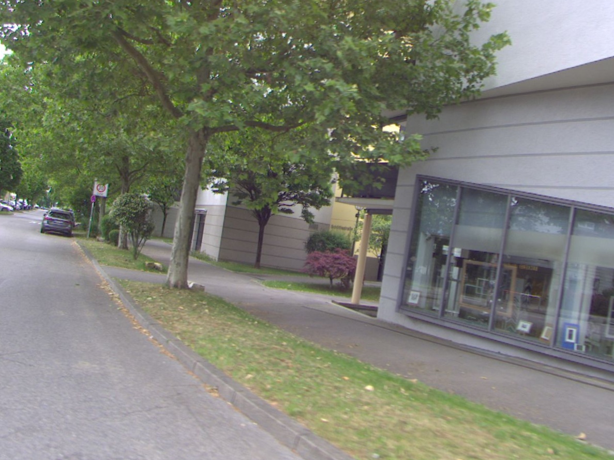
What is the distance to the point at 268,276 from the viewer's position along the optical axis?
76.2ft

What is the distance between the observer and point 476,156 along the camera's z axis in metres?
11.6

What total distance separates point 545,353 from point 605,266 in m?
1.86

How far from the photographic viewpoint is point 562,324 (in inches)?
380

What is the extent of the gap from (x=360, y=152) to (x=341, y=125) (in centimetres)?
222

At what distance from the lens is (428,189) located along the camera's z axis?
1263cm

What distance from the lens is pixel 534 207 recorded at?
1043 cm

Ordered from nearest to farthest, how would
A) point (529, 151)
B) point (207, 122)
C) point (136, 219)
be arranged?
point (207, 122)
point (529, 151)
point (136, 219)

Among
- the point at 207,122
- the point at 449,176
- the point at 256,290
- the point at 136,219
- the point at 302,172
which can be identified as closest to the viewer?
the point at 207,122

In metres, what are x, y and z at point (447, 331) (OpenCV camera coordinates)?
(3.22, 2.24, 11.62)

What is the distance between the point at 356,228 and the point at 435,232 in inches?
419

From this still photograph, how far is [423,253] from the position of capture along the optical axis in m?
12.8

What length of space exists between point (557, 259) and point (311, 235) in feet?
59.8

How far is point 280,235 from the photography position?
29779 mm

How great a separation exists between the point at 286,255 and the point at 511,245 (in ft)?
66.8

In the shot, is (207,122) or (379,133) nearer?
(207,122)

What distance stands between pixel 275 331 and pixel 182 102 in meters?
3.93

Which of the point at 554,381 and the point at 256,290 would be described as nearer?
the point at 554,381

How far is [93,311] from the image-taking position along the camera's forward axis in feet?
26.6

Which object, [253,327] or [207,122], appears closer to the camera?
[207,122]

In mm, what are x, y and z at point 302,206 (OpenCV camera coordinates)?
(-257, -1320, 30289)

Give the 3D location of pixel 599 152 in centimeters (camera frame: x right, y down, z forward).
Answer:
(550, -140, 962)

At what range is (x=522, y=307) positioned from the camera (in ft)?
45.2
